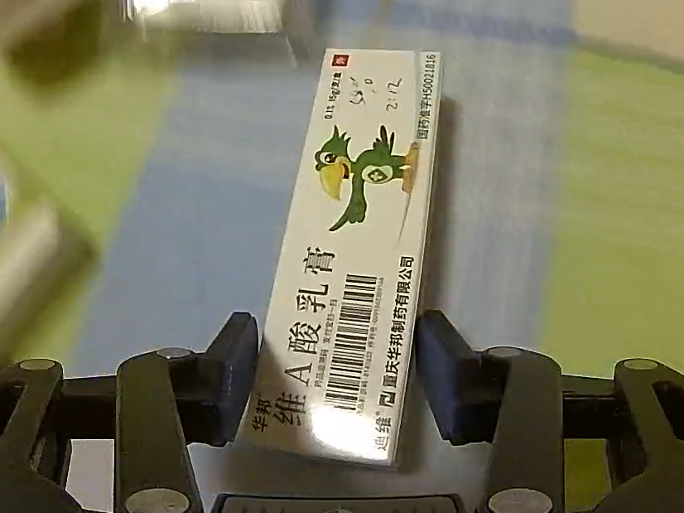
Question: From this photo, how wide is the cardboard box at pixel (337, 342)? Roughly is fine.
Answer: 0.03 m.

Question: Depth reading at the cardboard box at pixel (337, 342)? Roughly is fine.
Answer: 0.13 m.

